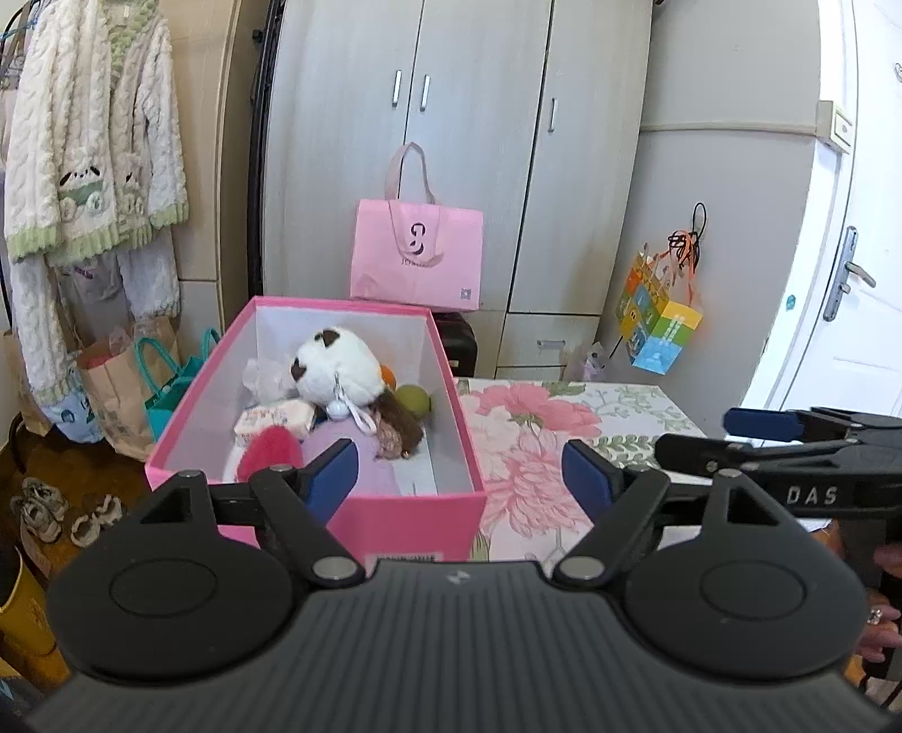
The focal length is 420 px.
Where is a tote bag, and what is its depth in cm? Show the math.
Location: (415, 253)
Edges: (357, 217), (482, 233)
Size in the image = sqrt((482 - 357)^2 + (233 - 217)^2) = 126 px
True size: about 30.9 cm
Depth = focal length * true size / size in the image = 420 * 30.9 / 126 = 103.0 cm
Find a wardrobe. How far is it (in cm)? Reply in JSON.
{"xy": [518, 97], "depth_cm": 96.6}
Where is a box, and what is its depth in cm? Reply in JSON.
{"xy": [377, 525], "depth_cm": 21.9}
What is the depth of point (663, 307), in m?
0.865
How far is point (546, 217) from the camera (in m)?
1.142
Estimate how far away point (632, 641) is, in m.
0.042
